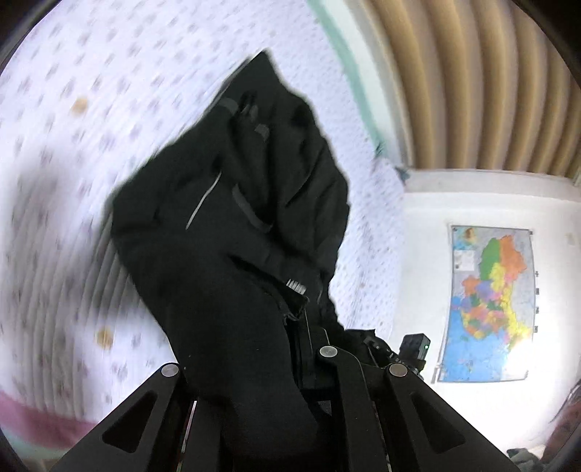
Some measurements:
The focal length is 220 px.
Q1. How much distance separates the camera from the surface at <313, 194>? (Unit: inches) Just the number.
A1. 14.8

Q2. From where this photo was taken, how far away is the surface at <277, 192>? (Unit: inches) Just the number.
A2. 12.5

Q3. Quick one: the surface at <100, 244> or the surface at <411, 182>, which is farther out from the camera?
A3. surface at <411, 182>

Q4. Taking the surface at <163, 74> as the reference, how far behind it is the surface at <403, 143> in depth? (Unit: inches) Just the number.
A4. 32.0

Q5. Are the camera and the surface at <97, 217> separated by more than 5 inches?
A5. yes

